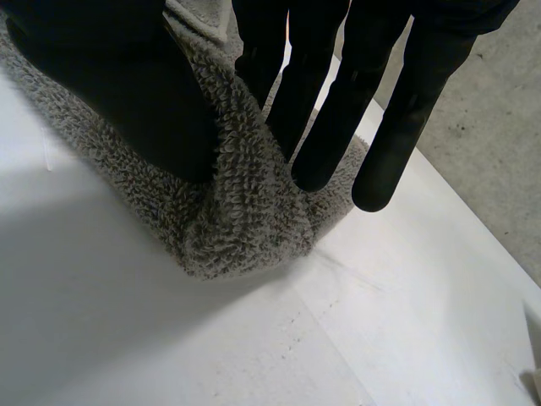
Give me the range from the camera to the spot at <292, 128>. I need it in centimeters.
Roughly 14.5 cm from the viewpoint.
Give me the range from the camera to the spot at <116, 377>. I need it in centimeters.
Roughly 9.7 cm from the viewpoint.
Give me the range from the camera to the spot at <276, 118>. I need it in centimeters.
Roughly 14.5 cm from the viewpoint.
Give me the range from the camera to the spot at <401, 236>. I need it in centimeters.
Roughly 28.4 cm from the viewpoint.
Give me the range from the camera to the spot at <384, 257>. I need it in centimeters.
Roughly 23.8 cm from the viewpoint.
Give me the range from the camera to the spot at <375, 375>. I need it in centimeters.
Roughly 16.1 cm from the viewpoint.
